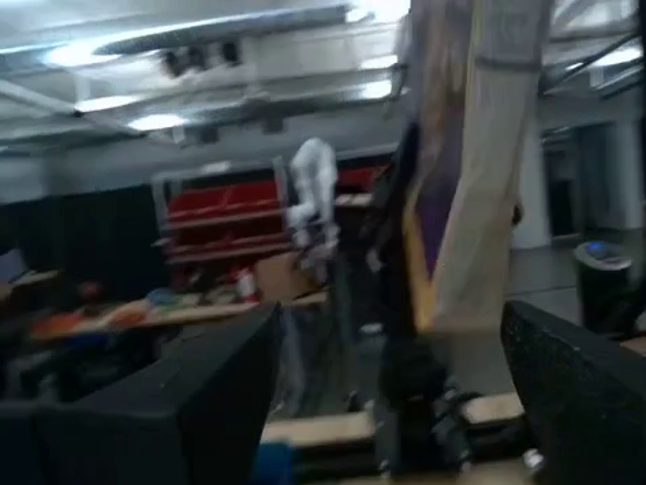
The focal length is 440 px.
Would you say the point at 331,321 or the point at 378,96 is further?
the point at 378,96

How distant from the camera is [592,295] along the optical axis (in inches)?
45.10

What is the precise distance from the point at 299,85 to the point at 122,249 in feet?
8.29

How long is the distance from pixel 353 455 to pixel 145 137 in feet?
16.75

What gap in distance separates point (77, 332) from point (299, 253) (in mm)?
1465

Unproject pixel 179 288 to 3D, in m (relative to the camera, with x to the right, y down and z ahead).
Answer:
(-1.017, 0.334, 3.254)

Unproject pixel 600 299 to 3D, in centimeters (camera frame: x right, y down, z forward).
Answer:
(74.8, 15.5, 112.6)

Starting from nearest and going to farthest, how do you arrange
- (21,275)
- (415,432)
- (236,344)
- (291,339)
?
1. (236,344)
2. (415,432)
3. (291,339)
4. (21,275)

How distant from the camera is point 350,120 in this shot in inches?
195.23

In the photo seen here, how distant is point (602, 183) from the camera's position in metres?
5.13

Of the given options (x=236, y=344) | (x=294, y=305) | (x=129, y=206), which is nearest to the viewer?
(x=236, y=344)

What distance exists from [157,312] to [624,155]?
5343 mm

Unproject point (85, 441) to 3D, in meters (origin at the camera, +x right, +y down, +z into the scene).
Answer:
(-0.022, 0.019, 0.042)

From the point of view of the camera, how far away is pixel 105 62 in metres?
4.80

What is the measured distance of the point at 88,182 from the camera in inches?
199.16

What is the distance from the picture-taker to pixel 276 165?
480.3 centimetres

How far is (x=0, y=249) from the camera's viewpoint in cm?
453.3

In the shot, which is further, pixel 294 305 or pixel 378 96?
pixel 378 96

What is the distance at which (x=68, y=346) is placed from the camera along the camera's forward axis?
297.5 cm

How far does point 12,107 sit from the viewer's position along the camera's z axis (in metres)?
5.04

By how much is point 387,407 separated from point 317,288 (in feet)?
7.39

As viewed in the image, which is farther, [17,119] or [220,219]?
[17,119]

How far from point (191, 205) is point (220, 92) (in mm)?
1436
